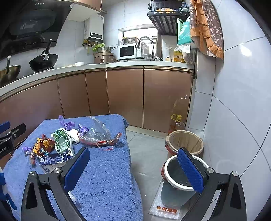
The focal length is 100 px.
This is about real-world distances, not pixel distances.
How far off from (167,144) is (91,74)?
0.92 meters

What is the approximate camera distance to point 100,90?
3.582 feet

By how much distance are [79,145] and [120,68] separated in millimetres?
893

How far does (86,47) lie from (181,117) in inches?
66.43

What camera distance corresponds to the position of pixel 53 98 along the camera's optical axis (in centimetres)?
60.2

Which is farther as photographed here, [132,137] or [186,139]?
[132,137]

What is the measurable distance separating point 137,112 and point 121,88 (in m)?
0.33

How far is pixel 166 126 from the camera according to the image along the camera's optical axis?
1.05m

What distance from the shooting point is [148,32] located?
1288mm

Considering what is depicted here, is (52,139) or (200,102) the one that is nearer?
(52,139)

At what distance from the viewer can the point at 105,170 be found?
269 mm

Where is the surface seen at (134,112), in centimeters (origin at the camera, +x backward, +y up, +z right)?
(-115.0, 6.4, 1.2)

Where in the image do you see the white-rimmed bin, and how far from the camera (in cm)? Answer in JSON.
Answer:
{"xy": [175, 171], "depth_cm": 52.4}

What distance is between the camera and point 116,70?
1030 millimetres

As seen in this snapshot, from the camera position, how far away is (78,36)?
1050 millimetres

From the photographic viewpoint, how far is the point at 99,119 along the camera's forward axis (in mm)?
556

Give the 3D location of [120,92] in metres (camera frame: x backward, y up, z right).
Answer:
(-1.125, 0.277, -0.150)

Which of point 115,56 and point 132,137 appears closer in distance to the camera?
point 132,137
